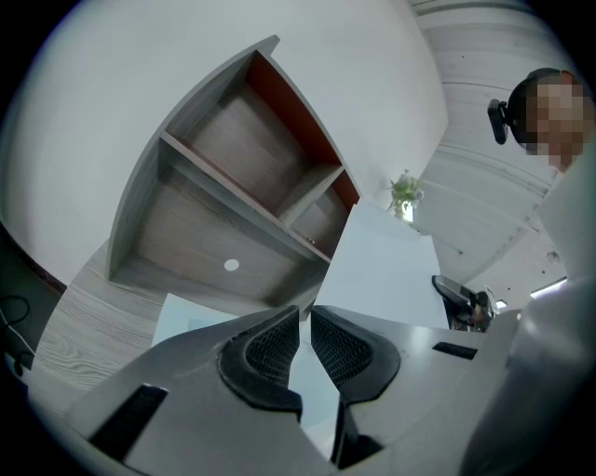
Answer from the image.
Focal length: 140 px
The point at (284, 316) further away than the point at (185, 316)?
Answer: No.
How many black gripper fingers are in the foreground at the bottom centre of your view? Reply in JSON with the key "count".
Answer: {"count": 2}
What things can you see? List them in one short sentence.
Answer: I can see a shelf unit, flat white pieces, a green plant, a second gripper-like device, some cables and a person.
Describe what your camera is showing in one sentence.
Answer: A fisheye view past two dark gripper fingers shows a grey wood-look shelf unit with reddish inner panels on a wood-grain surface, with flat white pieces, a plant and a person wearing a headset-like device nearby.
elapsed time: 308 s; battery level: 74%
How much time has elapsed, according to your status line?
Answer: 308 seconds
